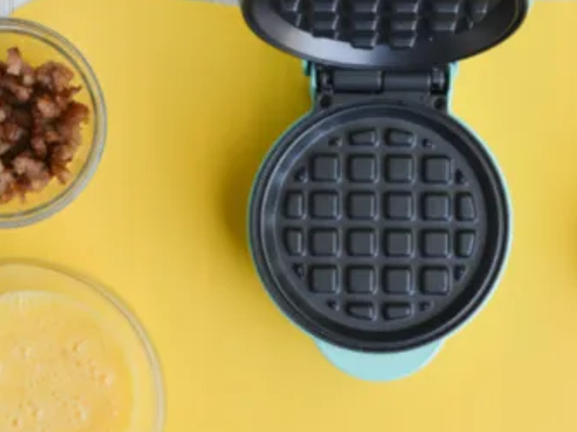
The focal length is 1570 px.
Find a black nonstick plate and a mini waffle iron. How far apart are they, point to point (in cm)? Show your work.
Black nonstick plate: at (379, 223), depth ≈ 69.3 cm
Mini waffle iron: at (382, 120), depth ≈ 69.1 cm
Gap across the image ≈ 4.6 cm
Depth gap = 69.3 - 69.1 = 0.2 cm
Total distance = sqrt(gap across the image^2 + depth gap^2) = sqrt(4.6^2 + 0.2^2) = 4.6 cm
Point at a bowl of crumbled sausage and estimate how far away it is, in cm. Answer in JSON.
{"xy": [0, 123], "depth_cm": 68.2}
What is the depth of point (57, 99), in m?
0.687
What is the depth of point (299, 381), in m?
0.717
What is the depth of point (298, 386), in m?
0.717
